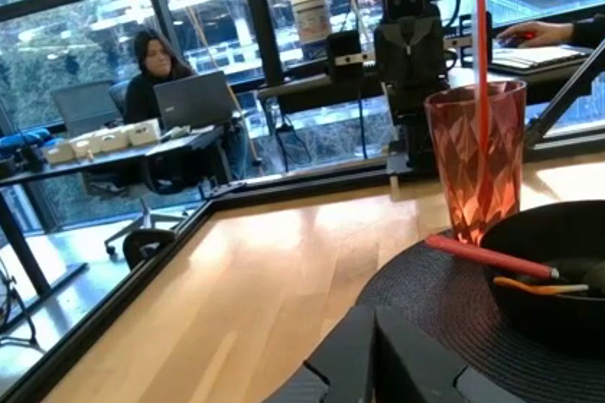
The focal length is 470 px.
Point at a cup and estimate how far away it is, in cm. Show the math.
Pixel: (482, 175)
Opposite edges: (439, 171), (521, 155)
Size in pixels = √((521 - 439)² + (171 - 155)²) = 84 px
Actual size ≈ 7.6 cm
Distance from the camera = focal length · actual size / size in pixels = 470 · 7.6 / 84 = 42.5 cm
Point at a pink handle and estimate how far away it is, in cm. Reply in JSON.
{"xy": [462, 250], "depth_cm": 34.9}
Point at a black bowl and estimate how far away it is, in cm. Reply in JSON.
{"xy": [569, 236], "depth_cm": 41.7}
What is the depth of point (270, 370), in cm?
38.1
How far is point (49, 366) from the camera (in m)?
0.434
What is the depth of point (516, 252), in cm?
40.6
